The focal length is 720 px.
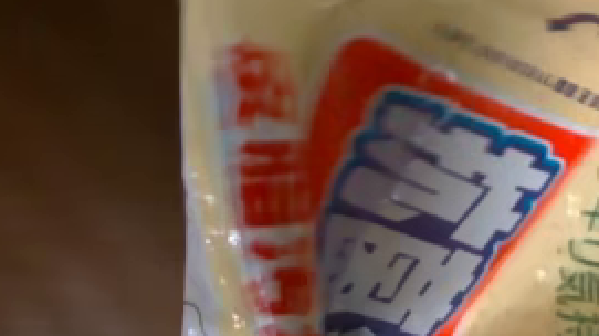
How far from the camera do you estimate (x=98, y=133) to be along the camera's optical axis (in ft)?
0.789

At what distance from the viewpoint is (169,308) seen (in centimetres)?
24.4

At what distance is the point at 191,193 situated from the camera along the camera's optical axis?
9.15 inches

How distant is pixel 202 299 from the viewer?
23.8cm

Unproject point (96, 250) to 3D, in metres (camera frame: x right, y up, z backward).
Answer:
(-0.069, -0.028, -0.250)

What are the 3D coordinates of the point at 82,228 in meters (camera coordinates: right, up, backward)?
(-0.074, -0.021, -0.250)

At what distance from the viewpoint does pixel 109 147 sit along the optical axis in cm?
24.0

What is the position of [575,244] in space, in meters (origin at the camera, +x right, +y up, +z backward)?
(0.071, -0.019, -0.181)

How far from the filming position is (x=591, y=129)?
17.1 cm

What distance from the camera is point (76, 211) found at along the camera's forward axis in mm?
250

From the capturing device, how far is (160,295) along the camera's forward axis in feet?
0.801

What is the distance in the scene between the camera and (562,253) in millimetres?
182
